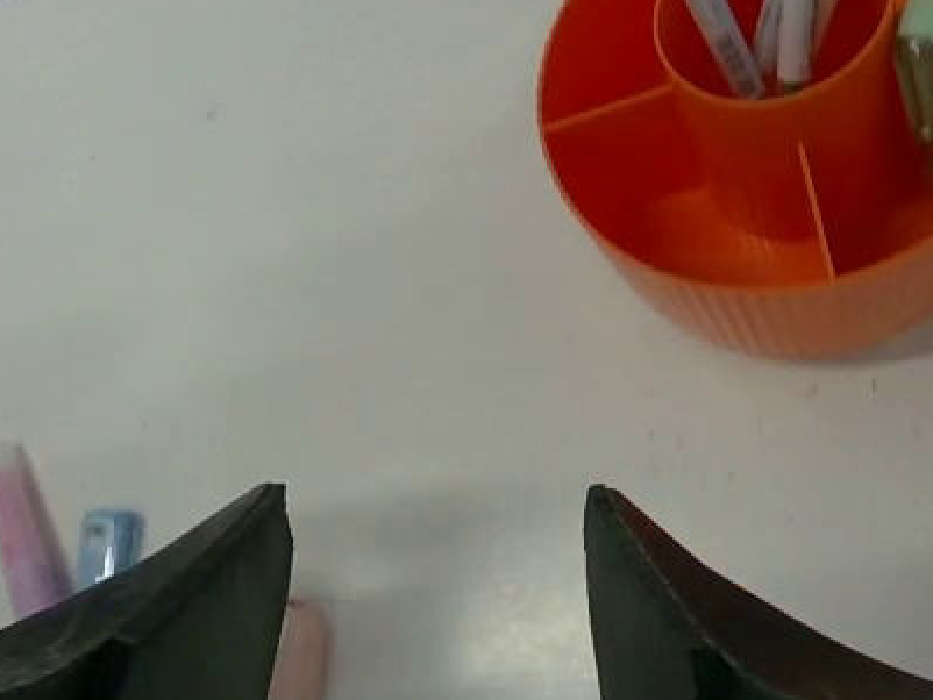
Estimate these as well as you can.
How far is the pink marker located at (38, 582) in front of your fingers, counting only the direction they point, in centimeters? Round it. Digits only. 13
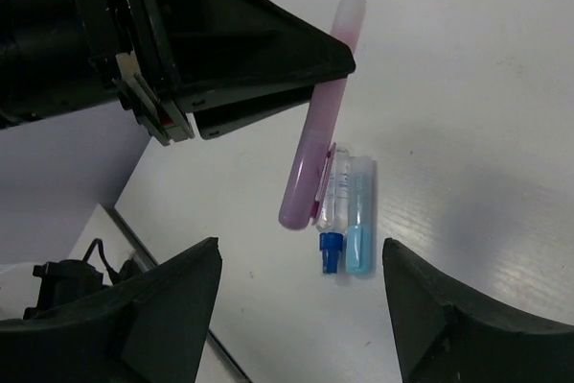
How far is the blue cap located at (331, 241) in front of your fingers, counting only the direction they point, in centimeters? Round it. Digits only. 12
